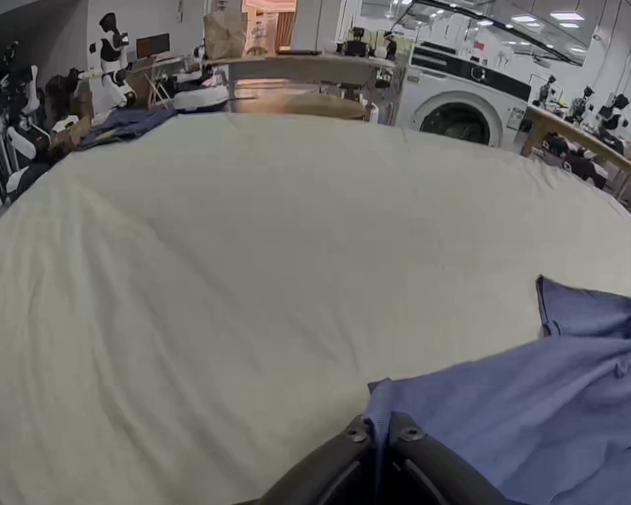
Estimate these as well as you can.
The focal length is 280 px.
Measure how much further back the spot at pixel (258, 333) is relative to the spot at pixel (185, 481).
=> About 9.0 cm
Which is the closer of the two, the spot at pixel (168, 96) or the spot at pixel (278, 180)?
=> The spot at pixel (278, 180)
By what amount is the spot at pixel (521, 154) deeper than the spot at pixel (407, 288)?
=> About 86.0 cm
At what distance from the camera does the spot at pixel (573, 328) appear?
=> About 20.6 cm
